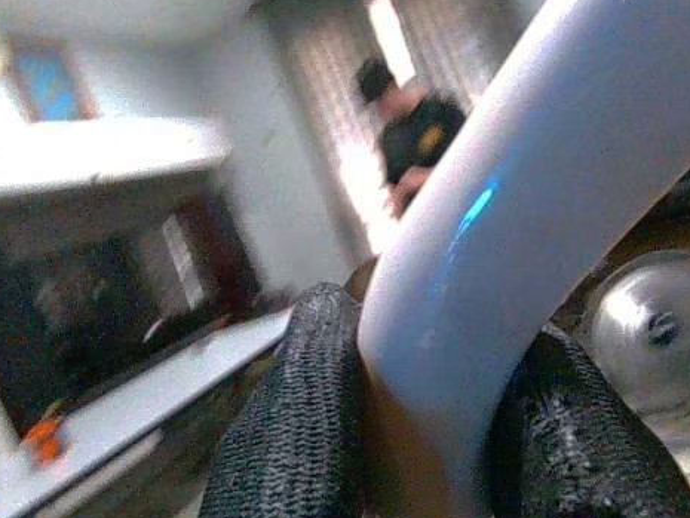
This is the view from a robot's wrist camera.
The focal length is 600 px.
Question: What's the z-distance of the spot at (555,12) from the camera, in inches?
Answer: I'd say 3 inches.

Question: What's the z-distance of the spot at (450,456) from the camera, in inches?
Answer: I'd say 3 inches.

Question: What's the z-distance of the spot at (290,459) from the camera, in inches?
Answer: I'd say 2 inches.

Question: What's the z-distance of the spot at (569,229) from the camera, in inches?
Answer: I'd say 3 inches.

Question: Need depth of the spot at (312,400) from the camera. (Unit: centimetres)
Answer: The depth is 6 centimetres.

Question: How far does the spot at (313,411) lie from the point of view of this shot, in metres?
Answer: Somewhere near 0.06 metres.

